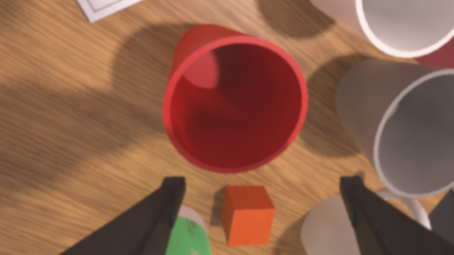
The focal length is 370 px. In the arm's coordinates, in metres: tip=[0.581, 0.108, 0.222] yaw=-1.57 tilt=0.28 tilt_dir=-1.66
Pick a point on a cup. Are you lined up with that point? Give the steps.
Cup: at (232, 99)
Spot straight below the gripper: (213, 83)
Gap right in the picture ~ 0.009 m
Gap up in the picture ~ -0.004 m
Picture right, in the arm's axes = (cos(yaw), sin(yaw)) = (cos(-1.57), sin(-1.57)) = (0.001, -1.000)
Picture up, in the arm's axes = (-sin(yaw), cos(yaw)) = (1.000, 0.001)
Move = gap right * picture right + gap up * picture up = 0.009 * (0.001, -1.000) + (-0.004) * (1.000, 0.001) = (-0.004, -0.009) m
New position = tip + move = (0.581, 0.108) + (-0.004, -0.009) = (0.577, 0.099) m
Length of the move = sqrt((-0.004)**2 + (-0.009)**2) = 0.010 m
Lined up (within 0.02 m)? 0.010 < 0.02, so yes
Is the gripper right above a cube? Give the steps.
Cube: at (247, 215)
Spot straight below the gripper: (213, 83)
Gap right in the picture ~ 0.017 m
Gap up in the picture ~ -0.095 m
Picture right, in the arm's axes = (cos(yaw), sin(yaw)) = (cos(-1.57), sin(-1.57)) = (0.001, -1.000)
Picture up, in the arm's axes = (-sin(yaw), cos(yaw)) = (1.000, 0.001)
Move = gap right * picture right + gap up * picture up = 0.017 * (0.001, -1.000) + (-0.095) * (1.000, 0.001) = (-0.095, -0.017) m
New position = tip + move = (0.581, 0.108) + (-0.095, -0.017) = (0.486, 0.091) m
Length of the move = sqrt((-0.095)**2 + (-0.017)**2) = 0.097 m
Lined up (within 0.02 m)? 0.097 >= 0.02, so no
